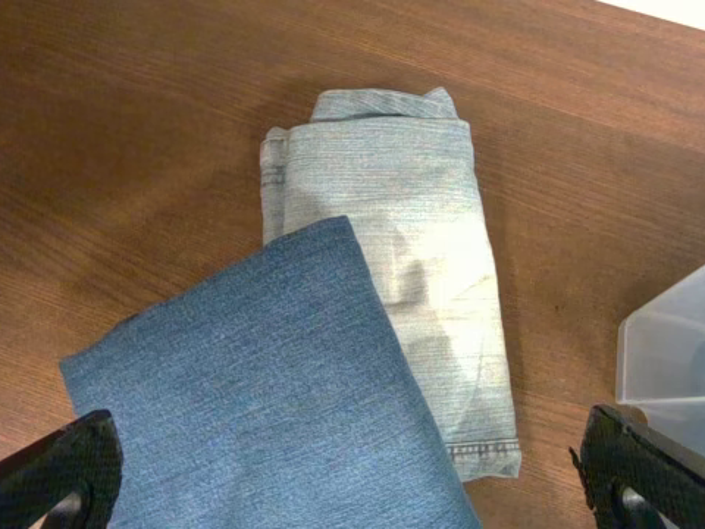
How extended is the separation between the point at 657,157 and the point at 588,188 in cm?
7.4

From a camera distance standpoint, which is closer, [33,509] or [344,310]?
[33,509]

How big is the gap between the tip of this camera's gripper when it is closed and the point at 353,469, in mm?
141

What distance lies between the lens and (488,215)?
36.8 centimetres

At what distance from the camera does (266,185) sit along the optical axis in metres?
0.340

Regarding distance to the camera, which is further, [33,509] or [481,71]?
[481,71]

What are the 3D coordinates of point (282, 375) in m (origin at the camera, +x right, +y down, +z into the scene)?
(-0.033, 0.053, 0.229)

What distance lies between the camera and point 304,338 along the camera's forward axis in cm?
23.1

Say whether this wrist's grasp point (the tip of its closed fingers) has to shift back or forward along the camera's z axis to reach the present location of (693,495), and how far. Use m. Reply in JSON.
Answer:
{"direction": "back", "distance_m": 0.030}

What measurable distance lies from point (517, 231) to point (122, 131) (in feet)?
1.053

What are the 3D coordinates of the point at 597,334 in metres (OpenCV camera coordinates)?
(0.174, 0.050, 0.336)

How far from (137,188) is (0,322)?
12.9cm

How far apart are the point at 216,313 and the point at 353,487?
4.12 inches

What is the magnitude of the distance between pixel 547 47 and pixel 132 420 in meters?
0.449

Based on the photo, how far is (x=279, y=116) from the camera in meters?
0.393

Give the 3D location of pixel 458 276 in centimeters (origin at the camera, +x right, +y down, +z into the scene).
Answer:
(6.8, 0.8, 30.3)

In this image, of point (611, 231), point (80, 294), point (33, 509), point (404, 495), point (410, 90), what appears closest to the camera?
point (33, 509)

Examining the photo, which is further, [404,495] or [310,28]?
[310,28]

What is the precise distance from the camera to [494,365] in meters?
0.292

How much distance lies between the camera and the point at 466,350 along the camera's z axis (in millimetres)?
287

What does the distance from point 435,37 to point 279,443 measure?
0.376 meters

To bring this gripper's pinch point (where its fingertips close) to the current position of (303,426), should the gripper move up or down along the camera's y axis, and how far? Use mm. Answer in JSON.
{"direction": "down", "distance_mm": 43}

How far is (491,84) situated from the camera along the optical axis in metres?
0.418

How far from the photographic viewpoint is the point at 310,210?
30.1 cm

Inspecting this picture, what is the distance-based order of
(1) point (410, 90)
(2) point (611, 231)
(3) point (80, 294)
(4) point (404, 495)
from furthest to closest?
(1) point (410, 90) > (2) point (611, 231) > (3) point (80, 294) > (4) point (404, 495)

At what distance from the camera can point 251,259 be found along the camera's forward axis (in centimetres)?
23.9

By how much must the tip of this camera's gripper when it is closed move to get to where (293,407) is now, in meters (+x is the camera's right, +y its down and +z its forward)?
(-0.028, 0.034, 0.133)
